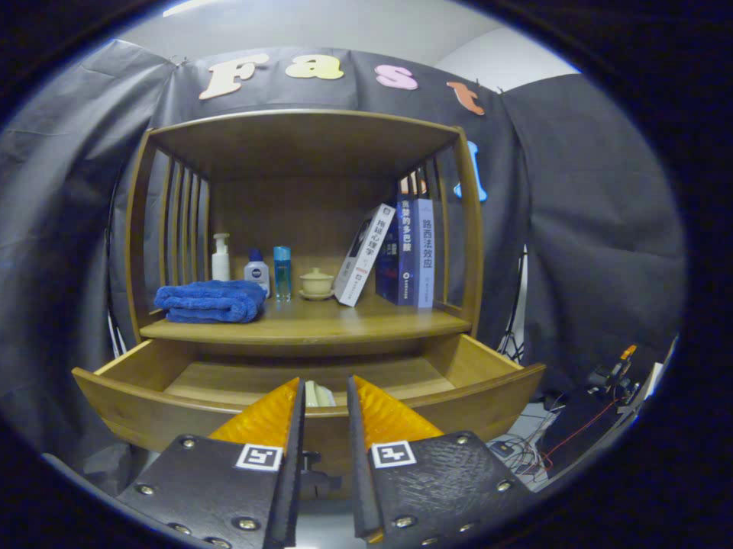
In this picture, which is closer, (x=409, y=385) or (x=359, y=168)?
(x=409, y=385)

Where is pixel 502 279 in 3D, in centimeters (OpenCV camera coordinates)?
(59.2, 1.7, 96.6)

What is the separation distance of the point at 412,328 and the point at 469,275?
0.136 meters

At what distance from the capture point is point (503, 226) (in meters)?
0.893

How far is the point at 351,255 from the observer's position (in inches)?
23.32

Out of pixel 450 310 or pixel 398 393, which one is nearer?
pixel 398 393

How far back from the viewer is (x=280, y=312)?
0.447m

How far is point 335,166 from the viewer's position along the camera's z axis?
557mm

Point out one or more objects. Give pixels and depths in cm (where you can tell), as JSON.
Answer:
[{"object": "bench", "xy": [307, 326], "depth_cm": 36.7}, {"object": "open drawer", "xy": [482, 393]}, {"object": "small lidded cup", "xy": [316, 284], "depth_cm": 55.8}, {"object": "folded blue towel", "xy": [211, 300], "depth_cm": 33.0}]

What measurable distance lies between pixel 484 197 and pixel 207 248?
960 mm

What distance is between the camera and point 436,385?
0.372 metres

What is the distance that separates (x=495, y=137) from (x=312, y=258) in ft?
3.611

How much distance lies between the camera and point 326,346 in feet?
1.571

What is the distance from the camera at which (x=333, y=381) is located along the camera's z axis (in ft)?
1.265

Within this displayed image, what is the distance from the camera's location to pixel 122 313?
482mm

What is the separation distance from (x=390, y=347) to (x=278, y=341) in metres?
0.277

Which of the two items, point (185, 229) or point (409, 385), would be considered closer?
point (409, 385)

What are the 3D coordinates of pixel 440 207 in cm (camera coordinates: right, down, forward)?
(15.4, -15.4, 47.5)
